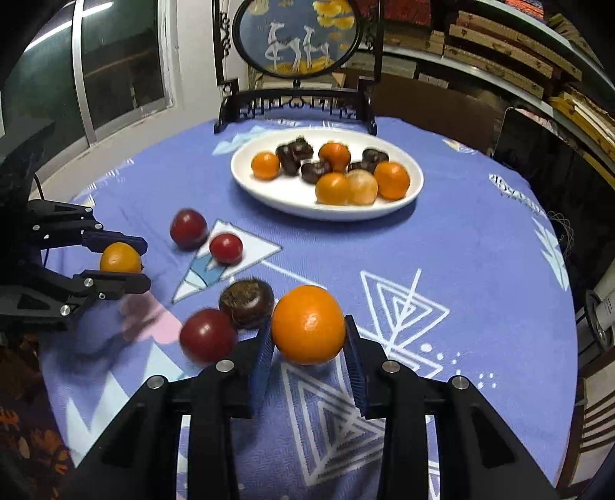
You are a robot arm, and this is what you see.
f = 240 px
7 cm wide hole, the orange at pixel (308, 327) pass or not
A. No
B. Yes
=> B.
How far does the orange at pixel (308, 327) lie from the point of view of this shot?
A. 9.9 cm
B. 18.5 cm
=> A.
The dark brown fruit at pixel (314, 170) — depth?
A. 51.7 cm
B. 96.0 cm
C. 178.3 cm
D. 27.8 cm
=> D.
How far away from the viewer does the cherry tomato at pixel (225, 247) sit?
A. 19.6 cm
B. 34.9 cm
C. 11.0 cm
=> A.
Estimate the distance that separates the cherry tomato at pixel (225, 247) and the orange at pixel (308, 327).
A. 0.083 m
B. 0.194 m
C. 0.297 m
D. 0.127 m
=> D.
